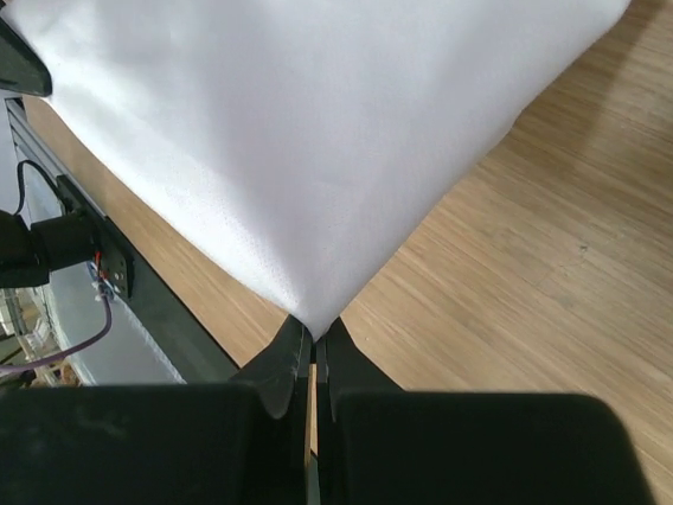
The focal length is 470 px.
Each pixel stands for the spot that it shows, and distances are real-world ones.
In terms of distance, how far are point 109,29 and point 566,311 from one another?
0.23 m

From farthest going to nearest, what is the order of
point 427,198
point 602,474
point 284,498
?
point 427,198, point 284,498, point 602,474

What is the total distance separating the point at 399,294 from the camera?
254mm

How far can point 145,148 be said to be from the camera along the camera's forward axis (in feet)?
0.59

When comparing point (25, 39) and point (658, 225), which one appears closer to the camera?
point (658, 225)

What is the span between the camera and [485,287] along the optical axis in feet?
0.71

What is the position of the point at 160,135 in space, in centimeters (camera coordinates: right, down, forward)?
(-6.7, -4.4, 17.5)

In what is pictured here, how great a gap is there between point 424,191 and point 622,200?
7.6 centimetres

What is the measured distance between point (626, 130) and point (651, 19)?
33mm

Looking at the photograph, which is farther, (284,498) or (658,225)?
(658,225)

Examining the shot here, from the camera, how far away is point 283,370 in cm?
8.9

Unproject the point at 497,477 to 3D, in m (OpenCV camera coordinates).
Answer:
(0.011, 0.015, 0.030)

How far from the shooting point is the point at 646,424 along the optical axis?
18.3 cm

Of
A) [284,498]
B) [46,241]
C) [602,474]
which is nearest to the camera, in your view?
[602,474]

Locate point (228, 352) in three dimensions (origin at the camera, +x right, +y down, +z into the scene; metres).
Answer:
(-0.101, 0.094, 0.429)

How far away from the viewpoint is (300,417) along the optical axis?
0.07 meters

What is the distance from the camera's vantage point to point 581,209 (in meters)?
0.18

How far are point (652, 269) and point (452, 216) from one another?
0.264 feet

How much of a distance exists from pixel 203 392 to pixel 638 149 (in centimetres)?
17.2

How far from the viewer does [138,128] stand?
0.596 ft

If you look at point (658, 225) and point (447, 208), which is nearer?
point (658, 225)

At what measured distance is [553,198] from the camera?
18.1 cm

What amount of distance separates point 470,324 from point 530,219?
2.43 inches
